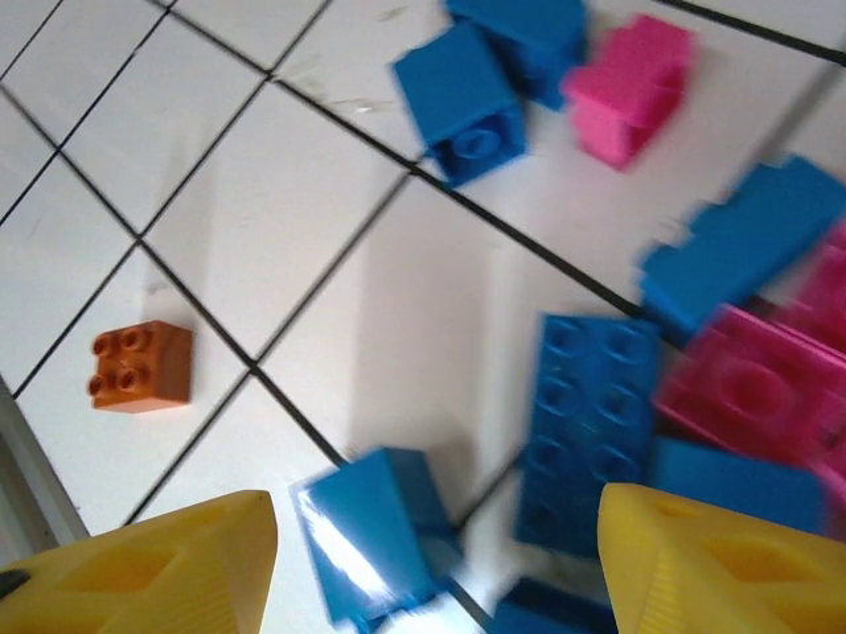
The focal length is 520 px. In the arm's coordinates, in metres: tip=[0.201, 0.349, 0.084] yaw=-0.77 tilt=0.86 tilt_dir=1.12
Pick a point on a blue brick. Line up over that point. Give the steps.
Blue brick: pixel (463, 102)
Where the gripper would land: (515, 509)
Error right in the image ≈ -0.001 m
Error up in the image ≈ 0.122 m
Image right, in the arm's axes = (cos(yaw), sin(yaw)) = (cos(-0.77), sin(-0.77)) = (0.718, -0.696)
Image up, in the arm's axes = (-sin(yaw), cos(yaw)) = (0.696, 0.718)
Move = error right × image right + error up × image up = -0.001 × (0.718, -0.696) + 0.122 × (0.696, 0.718) = (0.084, 0.088) m
New position = tip + move = (0.201, 0.349) + (0.084, 0.088) = (0.285, 0.437) m
Distance to move = √(0.084² + 0.088²) = 0.122 m
Lined up already (within 0.02 m)? 0.122 ≥ 0.02, so no
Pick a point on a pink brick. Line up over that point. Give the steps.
Pink brick: pixel (624, 95)
Where the gripper would land: (515, 509)
Error right in the image ≈ 0.046 m
Error up in the image ≈ 0.110 m
Image right, in the arm's axes = (cos(yaw), sin(yaw)) = (cos(-0.77), sin(-0.77)) = (0.718, -0.696)
Image up, in the arm's axes = (-sin(yaw), cos(yaw)) = (0.696, 0.718)
Move = error right × image right + error up × image up = 0.046 × (0.718, -0.696) + 0.110 × (0.696, 0.718) = (0.110, 0.047) m
New position = tip + move = (0.201, 0.349) + (0.110, 0.047) = (0.311, 0.396) m
Distance to move = √(0.110² + 0.047²) = 0.120 m
Lined up already (within 0.02 m)? 0.120 ≥ 0.02, so no
